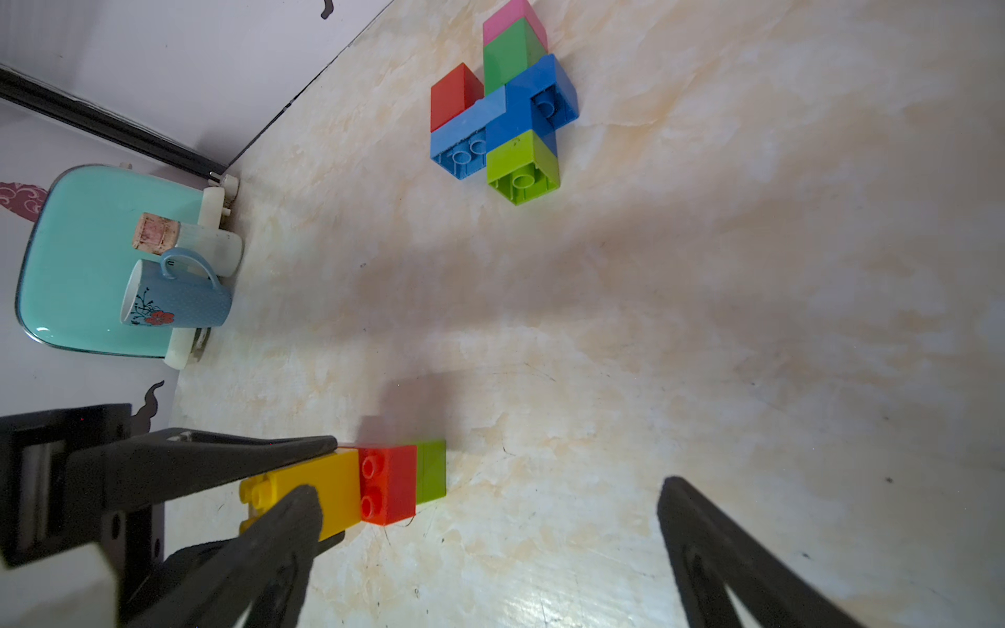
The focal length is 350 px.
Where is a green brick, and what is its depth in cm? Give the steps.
Location: (521, 164)
Opposite edges: (492, 187), (552, 154)
Apparent span = √((552 - 492)² + (187 - 154)²) = 68 px
Physical span ≈ 3.8 cm
Depth = focal length × physical span / apparent span = 350 × 3.8 / 68 = 19.6 cm
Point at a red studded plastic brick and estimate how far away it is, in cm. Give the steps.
Location: (389, 463)
Opposite edges: (361, 486), (416, 484)
Apparent span = √((416 - 361)² + (486 - 484)²) = 55 px
Physical span ≈ 2.7 cm
Depth = focal length × physical span / apparent span = 350 × 2.7 / 55 = 17.2 cm
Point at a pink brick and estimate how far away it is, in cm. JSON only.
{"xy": [493, 24], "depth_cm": 22.9}
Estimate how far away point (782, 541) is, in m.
0.125
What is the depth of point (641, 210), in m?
0.179
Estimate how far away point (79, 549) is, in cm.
11.8
